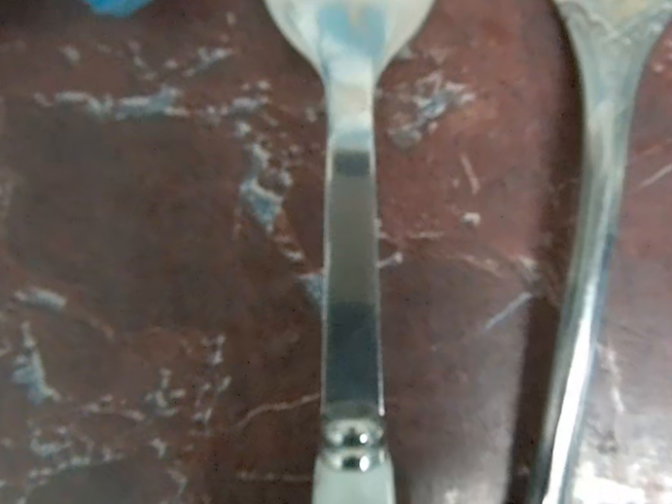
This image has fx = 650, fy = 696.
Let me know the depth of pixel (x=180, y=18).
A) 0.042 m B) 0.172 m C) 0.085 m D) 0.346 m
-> C
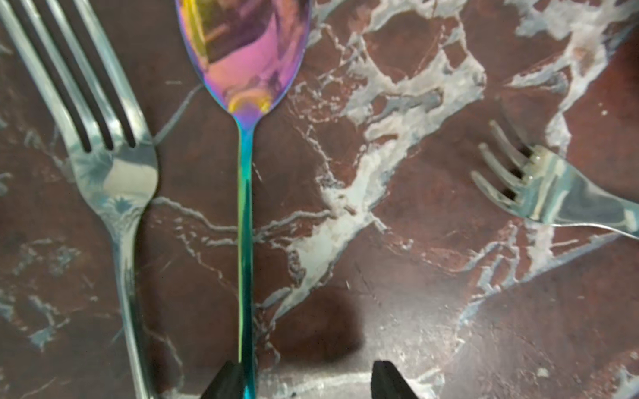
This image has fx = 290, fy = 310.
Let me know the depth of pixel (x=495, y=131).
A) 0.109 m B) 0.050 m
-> A
